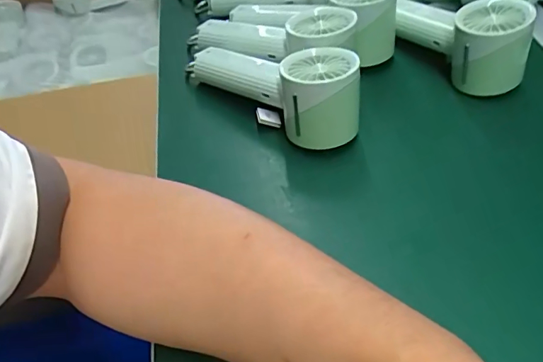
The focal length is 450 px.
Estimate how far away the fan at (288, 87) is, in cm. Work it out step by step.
Edge pixels: (187, 75), (360, 76)
Actual size ≈ 15.3 cm
Size in pixels = √((360 - 187)² + (76 - 75)²) = 173 px
Depth = focal length · actual size / size in pixels = 450 · 15.3 / 173 = 39.8 cm
